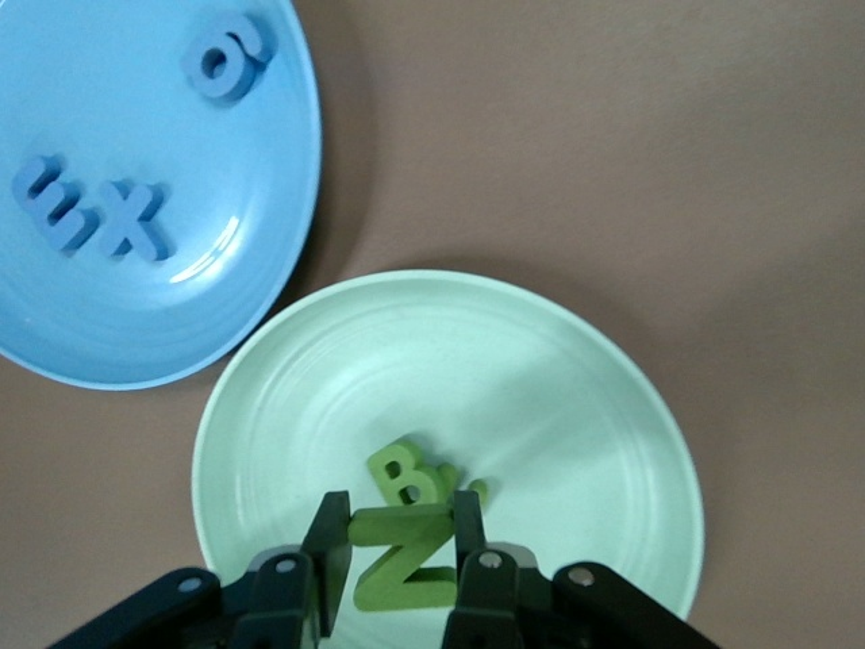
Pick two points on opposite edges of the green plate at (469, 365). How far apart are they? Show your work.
Actual size ~ 18.2 cm
Edge pixels: (203, 417), (688, 453)
Size in pixels = sqrt((688 - 203)**2 + (453 - 417)**2) = 486 px
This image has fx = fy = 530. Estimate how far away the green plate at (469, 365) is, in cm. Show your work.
Distance = focal length * actual size / size in pixels = 530 * 18.2 / 486 = 19.8 cm
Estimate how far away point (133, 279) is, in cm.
23.0
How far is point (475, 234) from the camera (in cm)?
20.6
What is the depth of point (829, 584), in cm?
20.5
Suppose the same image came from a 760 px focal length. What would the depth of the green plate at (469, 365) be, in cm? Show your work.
Distance = focal length * actual size / size in pixels = 760 * 18.2 / 486 = 28.5 cm
